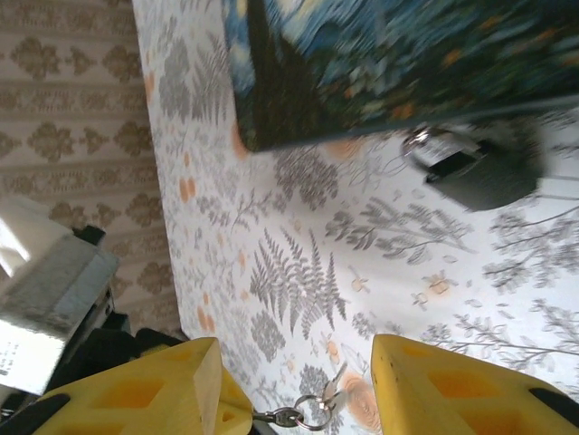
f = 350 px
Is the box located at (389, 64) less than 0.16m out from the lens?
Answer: Yes
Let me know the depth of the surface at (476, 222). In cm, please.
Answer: 16.2cm
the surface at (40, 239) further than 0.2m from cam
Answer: No
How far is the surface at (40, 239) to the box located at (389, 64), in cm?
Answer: 13.2cm
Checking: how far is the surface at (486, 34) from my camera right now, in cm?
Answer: 7.6cm
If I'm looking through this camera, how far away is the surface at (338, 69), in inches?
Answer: 4.5in
